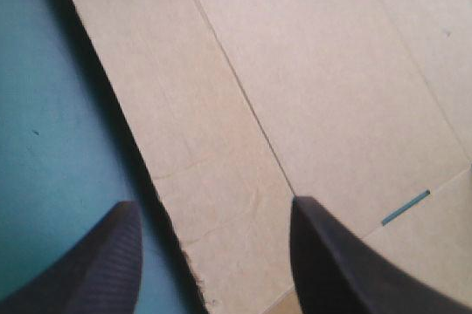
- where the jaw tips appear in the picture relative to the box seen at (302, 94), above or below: below
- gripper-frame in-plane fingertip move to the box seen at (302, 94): 2.7 in to the right, 1.1 in down
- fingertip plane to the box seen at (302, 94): 8.3 in
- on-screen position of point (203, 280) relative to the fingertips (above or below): below
